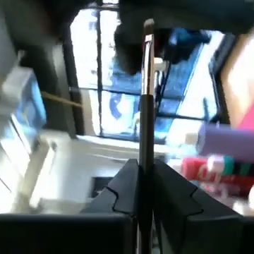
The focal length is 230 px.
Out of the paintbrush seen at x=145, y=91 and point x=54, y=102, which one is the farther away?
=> Point x=54, y=102.
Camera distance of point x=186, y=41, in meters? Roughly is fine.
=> 2.33 meters.
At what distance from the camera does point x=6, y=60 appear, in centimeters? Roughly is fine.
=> 350 centimeters.
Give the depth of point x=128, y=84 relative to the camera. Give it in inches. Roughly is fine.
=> 167 inches.
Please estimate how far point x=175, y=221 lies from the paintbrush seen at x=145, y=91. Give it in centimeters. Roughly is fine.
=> 6 centimeters.
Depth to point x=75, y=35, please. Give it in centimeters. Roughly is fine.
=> 357 centimeters.
